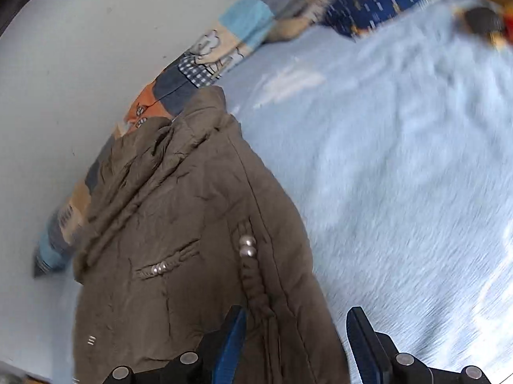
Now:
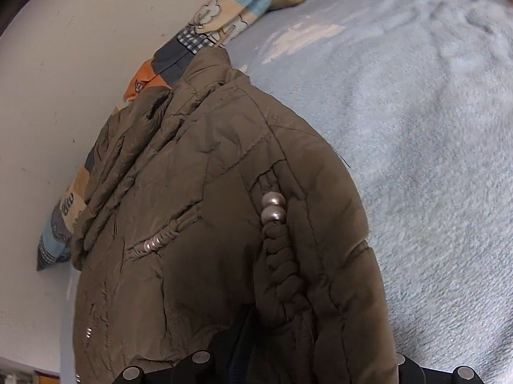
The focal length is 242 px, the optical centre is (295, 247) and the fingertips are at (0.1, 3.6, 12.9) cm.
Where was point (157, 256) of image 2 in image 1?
[163, 279]
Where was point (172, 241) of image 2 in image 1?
[176, 268]
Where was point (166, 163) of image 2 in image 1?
[168, 200]
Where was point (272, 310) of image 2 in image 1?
[248, 317]
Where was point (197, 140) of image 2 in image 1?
[196, 186]
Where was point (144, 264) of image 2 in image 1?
[152, 284]
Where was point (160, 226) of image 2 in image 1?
[165, 255]
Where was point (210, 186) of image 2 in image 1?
[206, 229]
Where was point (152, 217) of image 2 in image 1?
[158, 246]
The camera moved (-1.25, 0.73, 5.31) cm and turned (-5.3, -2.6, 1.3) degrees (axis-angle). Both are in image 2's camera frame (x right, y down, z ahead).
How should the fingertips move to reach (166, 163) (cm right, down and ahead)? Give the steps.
Match in image 1: (168, 200)
Lens distortion: too large to triangulate
Depth ≈ 21.8 cm
Right of the camera ≈ -13.6 cm
Down from the camera ≈ -8.8 cm
Offset = (right, down, depth) - fingertips = (-13.6, -8.8, 21.8) - (0.1, 3.6, 12.9) = (-13.7, -12.4, 8.9) cm
Would the fingertips close on that exact spot? no
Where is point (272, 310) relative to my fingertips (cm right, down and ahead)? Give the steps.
Match in image 1: (248, 317)
Lens distortion: too large to triangulate
Depth ≈ 10.1 cm
Right of the camera = (x - centre x) × depth / focal length = (272 - 295) × 10.1 / 242 = -1.0 cm
Down from the camera = (y - centre y) × depth / focal length = (310 - 247) × 10.1 / 242 = 2.6 cm
Offset = (right, down, depth) - fingertips = (-1.0, 2.6, 10.1) - (0.1, 3.6, 12.9) = (-1.1, -1.0, -2.8) cm
Would the fingertips close on that exact spot? maybe
